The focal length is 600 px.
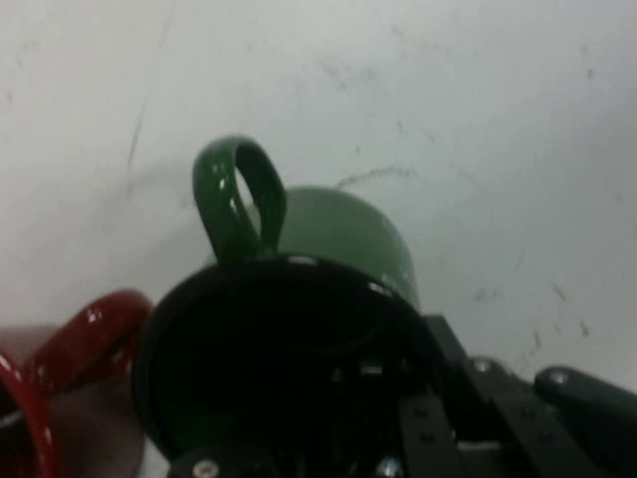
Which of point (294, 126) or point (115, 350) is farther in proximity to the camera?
point (294, 126)

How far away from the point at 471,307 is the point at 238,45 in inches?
5.95

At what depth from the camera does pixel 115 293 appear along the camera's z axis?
0.688ft

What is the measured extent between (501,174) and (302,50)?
101mm

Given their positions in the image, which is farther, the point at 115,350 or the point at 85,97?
the point at 85,97

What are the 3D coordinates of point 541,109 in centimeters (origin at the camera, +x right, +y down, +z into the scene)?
(9.4, -5.5, 25.6)

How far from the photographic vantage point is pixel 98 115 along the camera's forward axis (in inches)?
10.49

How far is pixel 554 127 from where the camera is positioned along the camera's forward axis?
25.5cm

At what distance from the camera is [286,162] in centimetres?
26.0

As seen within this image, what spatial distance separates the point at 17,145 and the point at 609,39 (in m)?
0.259

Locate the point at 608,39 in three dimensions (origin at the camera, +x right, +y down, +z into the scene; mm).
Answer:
(122, -84, 256)

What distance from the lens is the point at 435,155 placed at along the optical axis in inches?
10.11

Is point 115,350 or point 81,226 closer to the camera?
point 115,350

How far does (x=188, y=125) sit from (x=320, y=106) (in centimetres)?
5.8

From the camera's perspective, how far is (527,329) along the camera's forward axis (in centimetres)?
24.9

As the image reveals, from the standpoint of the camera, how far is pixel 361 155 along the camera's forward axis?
25.9cm

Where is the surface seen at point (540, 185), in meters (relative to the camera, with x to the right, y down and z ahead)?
(0.093, -0.022, 0.253)

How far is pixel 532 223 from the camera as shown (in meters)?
0.252

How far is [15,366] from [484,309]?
176mm

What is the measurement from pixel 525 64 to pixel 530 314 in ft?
0.346

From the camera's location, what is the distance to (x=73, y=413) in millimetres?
224
